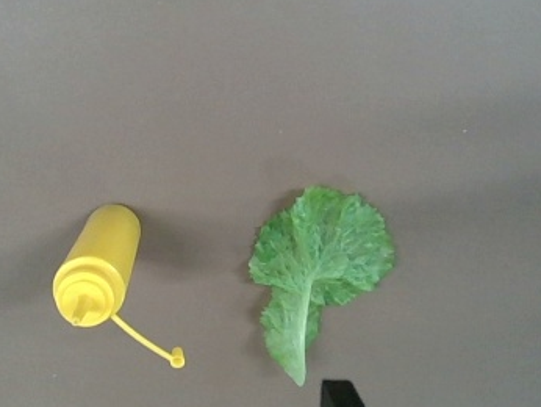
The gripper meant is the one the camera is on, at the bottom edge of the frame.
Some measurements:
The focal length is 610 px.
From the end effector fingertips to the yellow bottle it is 0.23 m.
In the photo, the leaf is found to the right of the gripper.
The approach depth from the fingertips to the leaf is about 0.35 m.
